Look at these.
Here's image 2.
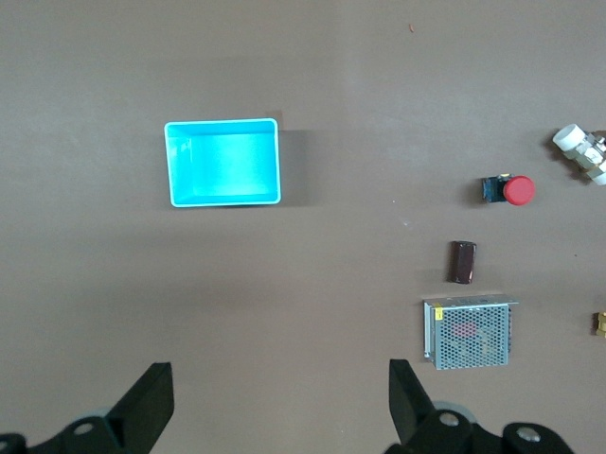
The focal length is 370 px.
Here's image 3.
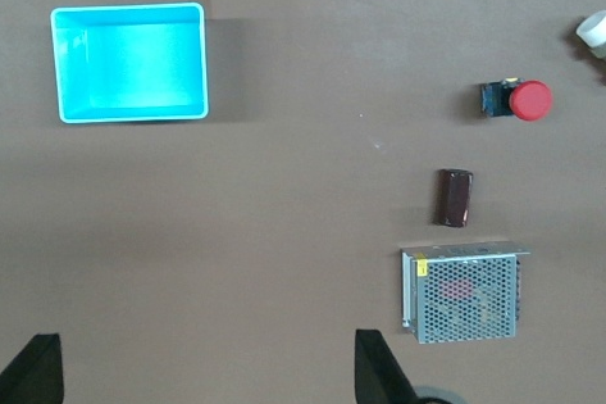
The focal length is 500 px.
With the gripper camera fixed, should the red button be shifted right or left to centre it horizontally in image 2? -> Left.
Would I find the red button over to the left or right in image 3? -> Right.
